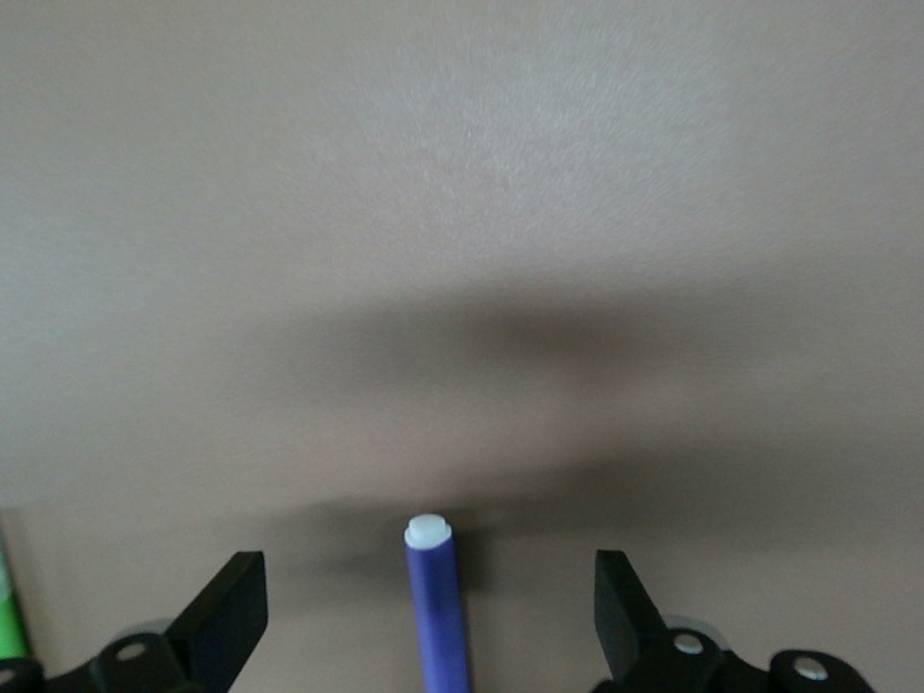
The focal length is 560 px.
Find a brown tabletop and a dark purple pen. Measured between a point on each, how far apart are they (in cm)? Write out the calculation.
Brown tabletop: pixel (477, 173), depth ~ 15.7 cm
Dark purple pen: pixel (438, 614), depth ~ 17.5 cm
Difference across the image ~ 13.3 cm
Depth difference = 17.5 - 15.7 = 1.8 cm
Total distance = sqrt(difference across the image**2 + depth difference**2) = sqrt(13.3**2 + 1.8**2) = 13.4 cm
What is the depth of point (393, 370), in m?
0.17
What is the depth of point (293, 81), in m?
0.16
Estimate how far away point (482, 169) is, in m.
0.16
